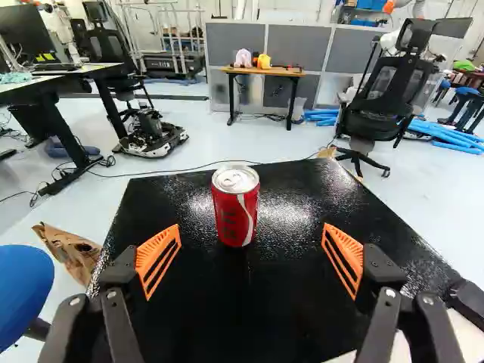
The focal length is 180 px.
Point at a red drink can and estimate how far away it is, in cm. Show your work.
Position in the image: (236, 205)
Edges: (214, 205), (257, 205)
Apparent size = 257 - 214 = 43 px
Real size ≈ 5.2 cm
Depth = focal length · real size / apparent size = 180 · 5.2 / 43 = 21.8 cm
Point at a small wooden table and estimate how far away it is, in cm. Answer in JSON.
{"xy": [260, 72], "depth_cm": 211.0}
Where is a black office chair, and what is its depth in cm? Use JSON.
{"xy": [389, 97], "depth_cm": 132.9}
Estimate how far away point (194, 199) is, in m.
0.334
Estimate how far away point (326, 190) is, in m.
0.359
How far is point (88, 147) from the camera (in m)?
1.827
